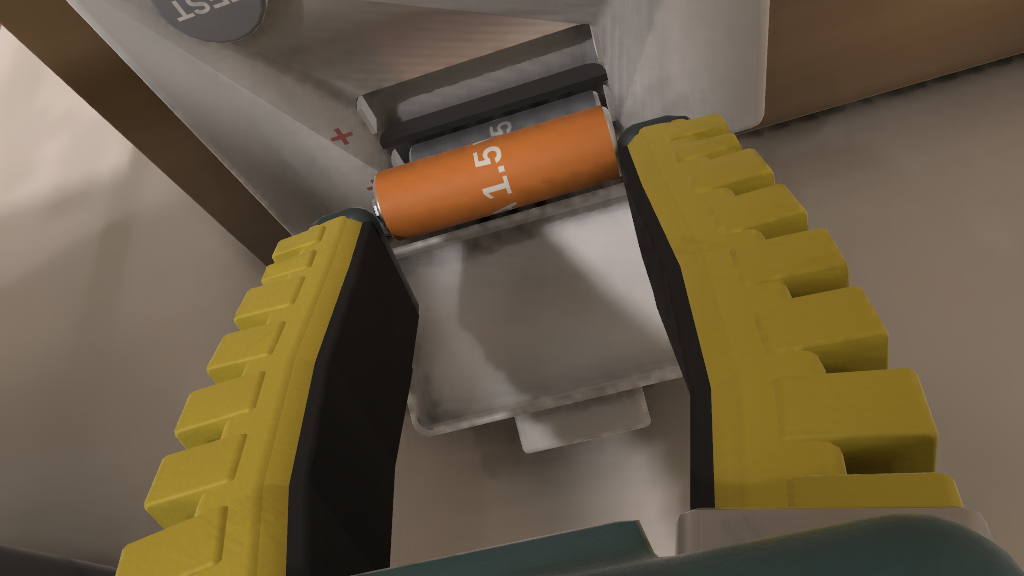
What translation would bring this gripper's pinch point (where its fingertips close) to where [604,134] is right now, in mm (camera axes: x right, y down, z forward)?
(17, -19, -11)

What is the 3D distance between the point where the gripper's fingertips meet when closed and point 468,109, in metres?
0.043

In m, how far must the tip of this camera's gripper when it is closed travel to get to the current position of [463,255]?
0.050

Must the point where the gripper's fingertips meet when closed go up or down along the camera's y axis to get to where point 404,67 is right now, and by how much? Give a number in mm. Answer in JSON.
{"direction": "up", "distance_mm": 37}

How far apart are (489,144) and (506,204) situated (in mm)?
12

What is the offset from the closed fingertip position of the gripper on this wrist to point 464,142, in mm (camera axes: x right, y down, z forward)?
(-11, -25, 27)

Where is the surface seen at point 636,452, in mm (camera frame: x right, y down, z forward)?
(35, 47, 199)

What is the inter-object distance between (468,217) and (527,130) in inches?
0.80

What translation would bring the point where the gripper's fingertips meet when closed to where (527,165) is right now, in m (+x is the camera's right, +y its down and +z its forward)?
(0.003, -0.014, -0.009)

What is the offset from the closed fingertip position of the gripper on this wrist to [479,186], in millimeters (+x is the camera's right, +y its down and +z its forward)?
(-6, -10, -7)

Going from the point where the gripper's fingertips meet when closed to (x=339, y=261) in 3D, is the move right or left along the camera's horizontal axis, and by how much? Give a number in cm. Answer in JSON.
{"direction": "left", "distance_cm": 3.1}

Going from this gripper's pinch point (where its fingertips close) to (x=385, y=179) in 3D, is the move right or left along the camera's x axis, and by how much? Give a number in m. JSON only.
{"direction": "left", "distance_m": 0.024}

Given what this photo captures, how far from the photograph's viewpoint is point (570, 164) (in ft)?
0.428

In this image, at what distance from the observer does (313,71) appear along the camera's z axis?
14.6 cm

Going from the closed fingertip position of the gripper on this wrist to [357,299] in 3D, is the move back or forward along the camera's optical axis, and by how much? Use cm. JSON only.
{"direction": "back", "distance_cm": 2.1}

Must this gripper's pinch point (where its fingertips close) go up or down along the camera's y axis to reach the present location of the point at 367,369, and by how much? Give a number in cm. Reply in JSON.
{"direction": "down", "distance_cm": 2.3}

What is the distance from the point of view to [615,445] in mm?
201

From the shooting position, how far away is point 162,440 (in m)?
0.245

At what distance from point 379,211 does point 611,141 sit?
0.046 m

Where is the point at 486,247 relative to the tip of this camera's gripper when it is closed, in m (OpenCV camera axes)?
(-0.007, -0.001, 0.048)
